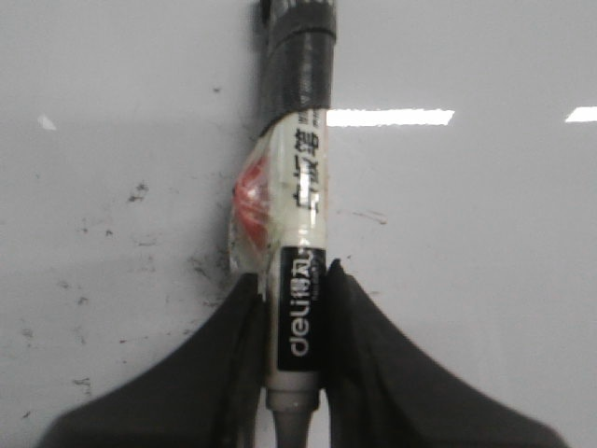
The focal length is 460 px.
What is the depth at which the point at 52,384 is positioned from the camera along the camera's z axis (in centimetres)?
15.2

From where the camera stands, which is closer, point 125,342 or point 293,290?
point 293,290

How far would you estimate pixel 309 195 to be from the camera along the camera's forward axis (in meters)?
0.125

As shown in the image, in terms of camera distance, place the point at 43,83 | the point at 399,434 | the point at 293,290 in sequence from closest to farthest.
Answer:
1. the point at 399,434
2. the point at 293,290
3. the point at 43,83

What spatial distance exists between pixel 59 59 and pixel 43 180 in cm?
3.7

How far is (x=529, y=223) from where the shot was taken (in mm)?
160

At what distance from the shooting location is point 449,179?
6.12 inches

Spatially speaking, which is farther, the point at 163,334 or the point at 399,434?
the point at 163,334

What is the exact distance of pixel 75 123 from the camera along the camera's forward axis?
142 mm

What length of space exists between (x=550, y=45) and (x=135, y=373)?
0.176 m

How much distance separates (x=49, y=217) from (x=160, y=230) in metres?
0.034

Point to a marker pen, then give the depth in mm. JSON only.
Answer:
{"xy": [296, 233], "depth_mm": 121}

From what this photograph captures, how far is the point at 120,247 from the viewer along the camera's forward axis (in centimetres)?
14.8

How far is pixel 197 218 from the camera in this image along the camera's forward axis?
0.489ft

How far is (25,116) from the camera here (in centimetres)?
14.0

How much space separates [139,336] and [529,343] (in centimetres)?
13.7

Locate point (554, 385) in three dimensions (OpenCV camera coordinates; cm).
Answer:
(9.4, 6.7, 17.0)

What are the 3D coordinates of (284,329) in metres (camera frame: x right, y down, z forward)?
(-0.004, 0.031, 0.113)
